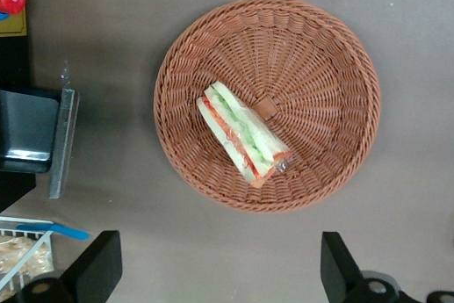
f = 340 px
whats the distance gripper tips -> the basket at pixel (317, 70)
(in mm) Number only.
345

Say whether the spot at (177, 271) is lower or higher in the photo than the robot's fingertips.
Lower.

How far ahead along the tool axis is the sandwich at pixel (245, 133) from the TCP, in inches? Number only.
10.1

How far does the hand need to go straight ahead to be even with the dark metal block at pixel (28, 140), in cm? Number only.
29.0

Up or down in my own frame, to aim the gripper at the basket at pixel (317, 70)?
up

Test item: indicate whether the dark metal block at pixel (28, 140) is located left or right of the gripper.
left

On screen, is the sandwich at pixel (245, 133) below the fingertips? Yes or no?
No.

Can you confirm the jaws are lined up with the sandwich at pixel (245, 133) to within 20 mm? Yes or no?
Yes.

